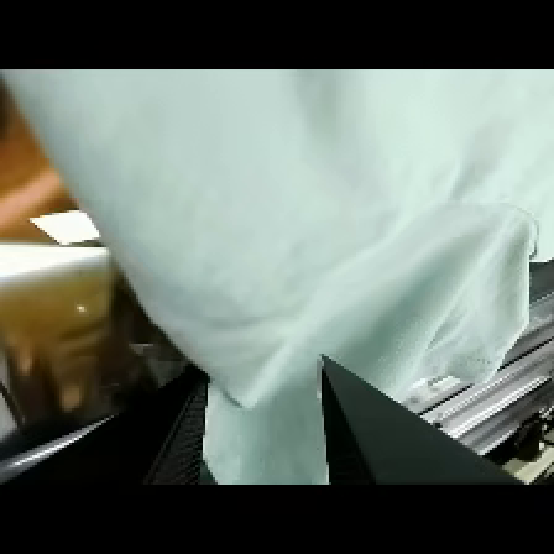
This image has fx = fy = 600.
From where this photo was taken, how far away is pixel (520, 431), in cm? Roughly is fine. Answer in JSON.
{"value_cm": 59}
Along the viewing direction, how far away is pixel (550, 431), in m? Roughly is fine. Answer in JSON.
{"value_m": 0.62}
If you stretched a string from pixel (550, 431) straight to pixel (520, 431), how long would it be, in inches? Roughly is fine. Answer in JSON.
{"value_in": 2}
